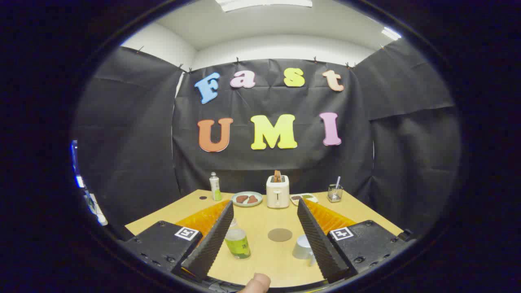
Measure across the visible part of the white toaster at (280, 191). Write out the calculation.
Real span ≈ 12.5 cm
Edge pixels: (266, 192), (289, 191)
Span in the image = √((289 − 266)² + (192 − 191)²) = 23 px
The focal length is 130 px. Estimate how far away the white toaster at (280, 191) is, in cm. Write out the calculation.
Depth = focal length × real span ÷ span in the image = 130 × 12.5 ÷ 23 = 70.7 cm
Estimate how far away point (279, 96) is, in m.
1.005
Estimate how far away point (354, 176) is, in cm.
89.4
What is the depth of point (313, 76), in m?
0.984
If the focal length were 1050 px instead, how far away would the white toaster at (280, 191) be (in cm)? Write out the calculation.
Depth = focal length × real span ÷ span in the image = 1050 × 12.5 ÷ 23 = 570.7 cm
